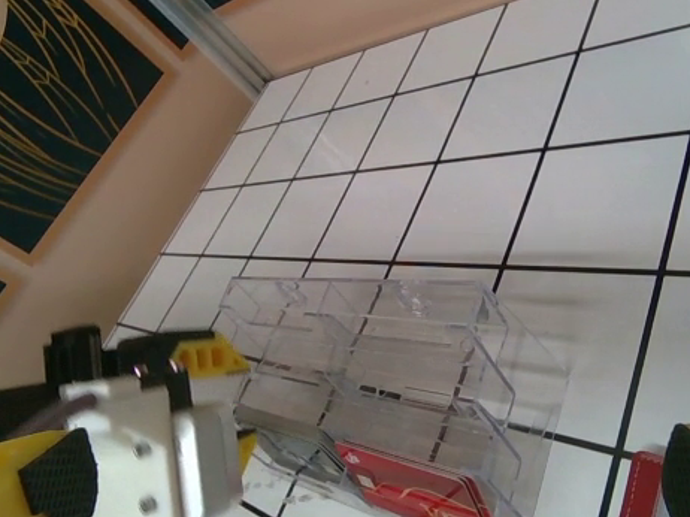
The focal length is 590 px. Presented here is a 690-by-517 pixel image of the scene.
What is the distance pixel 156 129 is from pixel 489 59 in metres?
0.492

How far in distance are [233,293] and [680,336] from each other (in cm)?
40.6

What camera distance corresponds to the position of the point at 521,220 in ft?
1.301

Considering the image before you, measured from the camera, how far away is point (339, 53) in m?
0.755

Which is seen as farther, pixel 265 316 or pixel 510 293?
pixel 265 316

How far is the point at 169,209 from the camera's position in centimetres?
83.0

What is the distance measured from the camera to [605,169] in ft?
1.227

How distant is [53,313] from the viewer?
73.8 centimetres

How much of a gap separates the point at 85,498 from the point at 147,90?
31.63 inches

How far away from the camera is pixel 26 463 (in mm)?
80

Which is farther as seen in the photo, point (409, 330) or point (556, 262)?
point (409, 330)

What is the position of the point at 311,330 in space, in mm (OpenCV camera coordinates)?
(-27, 58, 476)

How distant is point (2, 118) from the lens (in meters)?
0.705

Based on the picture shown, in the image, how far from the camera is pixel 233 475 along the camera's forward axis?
0.228m

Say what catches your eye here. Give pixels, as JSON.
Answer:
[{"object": "clear plastic compartment box", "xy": [380, 356]}]

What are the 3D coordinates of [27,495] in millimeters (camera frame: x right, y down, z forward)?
(-42, 32, 80)

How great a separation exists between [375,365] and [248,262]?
23.7 centimetres
